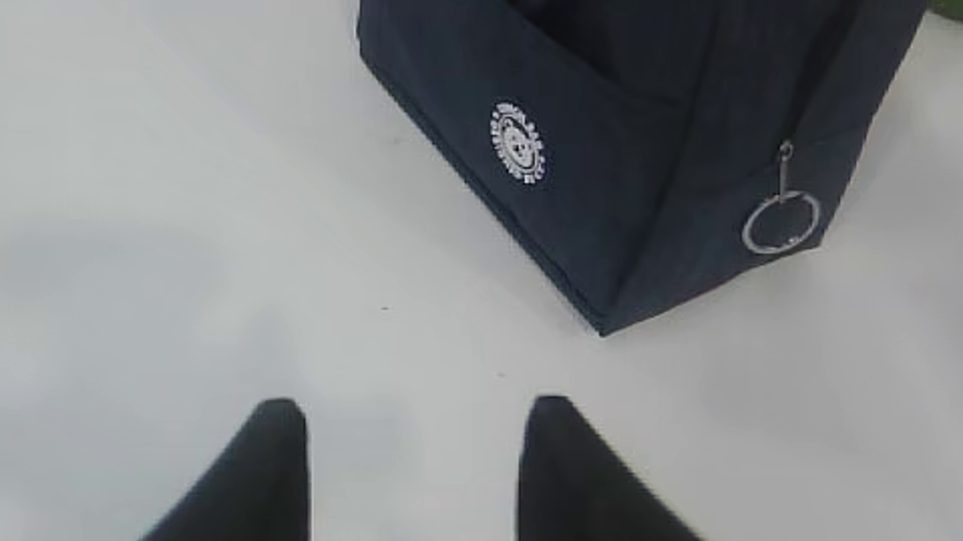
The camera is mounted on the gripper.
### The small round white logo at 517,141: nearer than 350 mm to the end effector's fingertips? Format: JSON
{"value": true}

